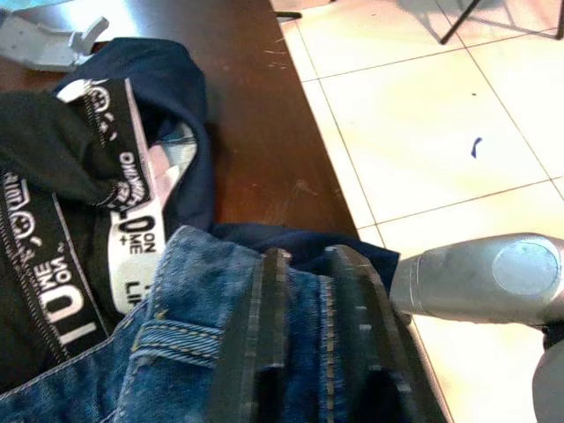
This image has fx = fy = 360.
the depth at the surface at (x=202, y=68)? Measure in inches. No need to be exact. Just the number. -> 14
I need to know if the surface at (x=444, y=157) is closer than 100 inches to the camera. Write 1 for yes and 0 for no. -> 1
Give the 3D distance separating the surface at (x=202, y=68) and the surface at (x=75, y=56). Measure in inches. No need to be exact. Just the number. -> 5
Which is closer to where the photo was taken from, the surface at (x=255, y=45) or the surface at (x=58, y=382)? -> surface at (x=58, y=382)
